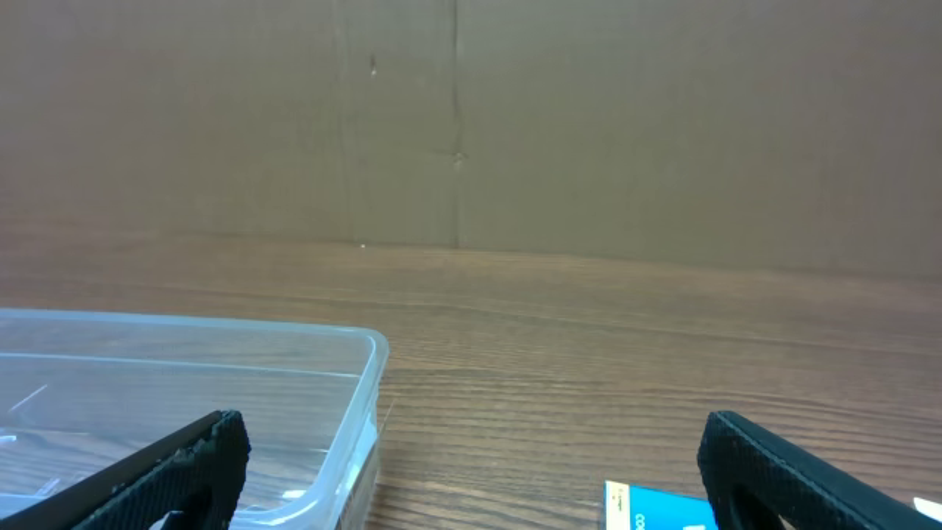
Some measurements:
Looking down the gripper's axis, the fingertips are behind the container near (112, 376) by 0.188 m.
The container is positioned to the gripper's left.
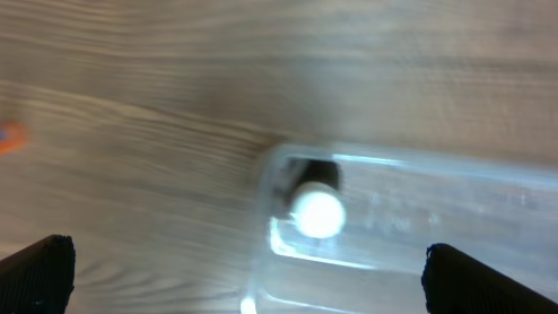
Looking down the gripper's axis, the fingertips are behind the white cap near (317, 209) by 0.102 m.
The container near (519, 215) is positioned to the gripper's right.
